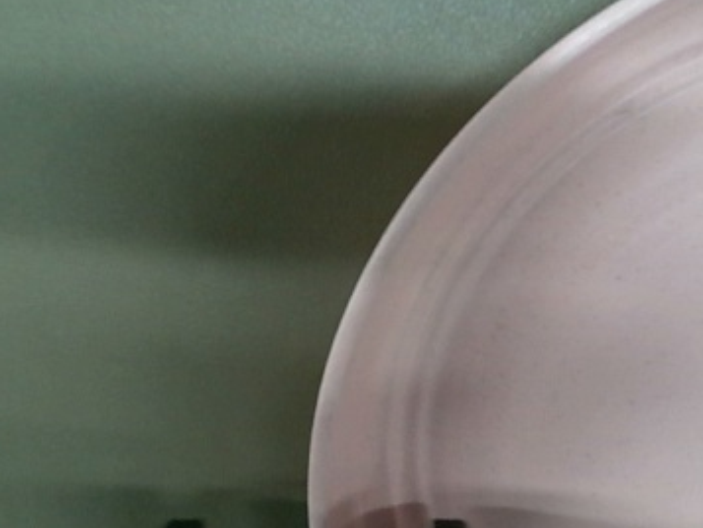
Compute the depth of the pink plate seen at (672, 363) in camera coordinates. 14.3cm
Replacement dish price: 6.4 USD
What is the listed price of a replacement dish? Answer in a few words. 6.4 USD
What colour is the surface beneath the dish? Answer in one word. Green
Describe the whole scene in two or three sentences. Part of a round, pale pink plate with a raised rim fills the right side of the view, resting on a plain green surface. Soft dark shadows fall across the surface to the left of the plate. Small dark tips poke in at the bottom edge, probably from the gripper.
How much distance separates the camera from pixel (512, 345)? 14.4cm
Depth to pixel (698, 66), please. 12.4cm
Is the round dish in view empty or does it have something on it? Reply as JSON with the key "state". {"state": "empty"}
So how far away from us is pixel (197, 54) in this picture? 13.6cm
